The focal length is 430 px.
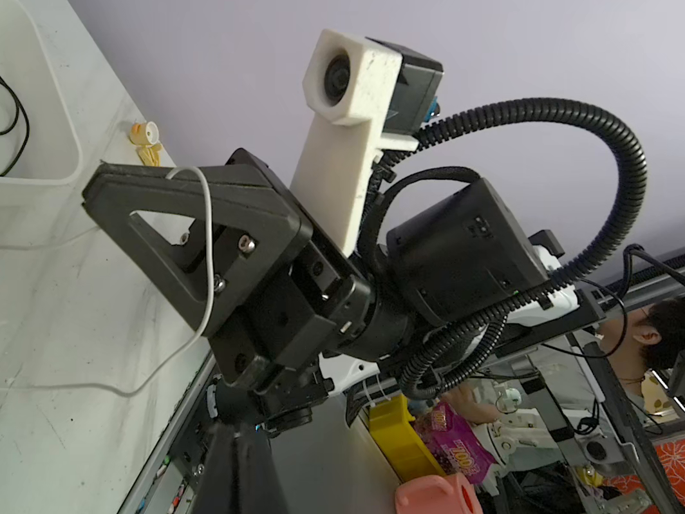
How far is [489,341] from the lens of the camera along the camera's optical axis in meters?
0.29

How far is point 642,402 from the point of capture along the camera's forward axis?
0.81 m

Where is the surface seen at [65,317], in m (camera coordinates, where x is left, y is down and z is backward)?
(0.268, 0.057, -0.383)

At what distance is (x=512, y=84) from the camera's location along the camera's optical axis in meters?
0.66

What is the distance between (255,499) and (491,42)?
0.69 metres

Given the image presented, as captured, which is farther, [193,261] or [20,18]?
[20,18]

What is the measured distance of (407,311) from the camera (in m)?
0.27

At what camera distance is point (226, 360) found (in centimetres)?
18.6

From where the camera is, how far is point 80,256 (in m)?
0.42

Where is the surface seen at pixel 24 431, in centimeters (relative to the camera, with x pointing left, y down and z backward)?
(25.3, 13.2, -31.5)

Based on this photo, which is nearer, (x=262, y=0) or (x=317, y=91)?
(x=317, y=91)

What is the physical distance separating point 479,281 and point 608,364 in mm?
622

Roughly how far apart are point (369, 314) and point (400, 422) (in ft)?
2.28

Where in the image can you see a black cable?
(20, 113)

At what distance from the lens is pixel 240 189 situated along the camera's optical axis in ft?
0.58

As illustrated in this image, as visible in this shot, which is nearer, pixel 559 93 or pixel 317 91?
pixel 317 91

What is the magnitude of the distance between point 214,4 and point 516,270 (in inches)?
24.61

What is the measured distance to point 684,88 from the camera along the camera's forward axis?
64.9cm
